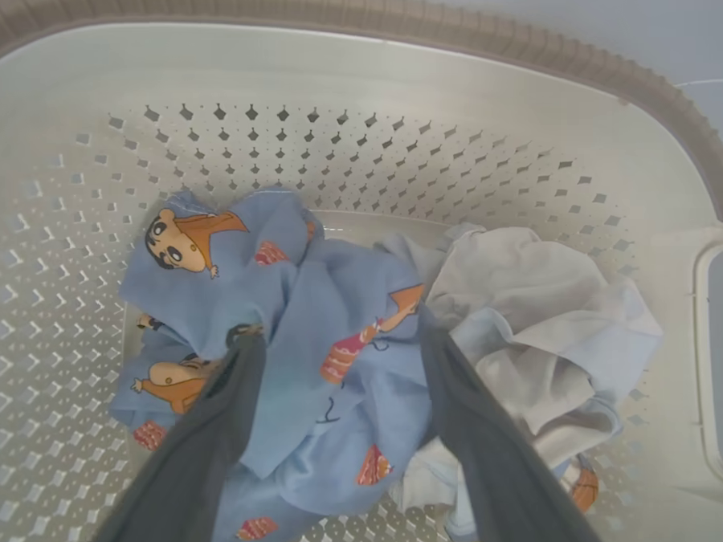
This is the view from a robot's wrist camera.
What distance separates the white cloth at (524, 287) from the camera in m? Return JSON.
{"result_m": 0.168}

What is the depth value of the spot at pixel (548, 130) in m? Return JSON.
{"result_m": 0.161}

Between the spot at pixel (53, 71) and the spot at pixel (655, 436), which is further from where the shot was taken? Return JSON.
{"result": "spot at pixel (655, 436)"}

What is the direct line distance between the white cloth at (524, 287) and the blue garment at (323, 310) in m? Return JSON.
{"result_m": 0.091}

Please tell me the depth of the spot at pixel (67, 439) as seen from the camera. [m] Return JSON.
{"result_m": 0.157}

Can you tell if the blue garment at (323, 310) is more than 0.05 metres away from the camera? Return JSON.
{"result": true}

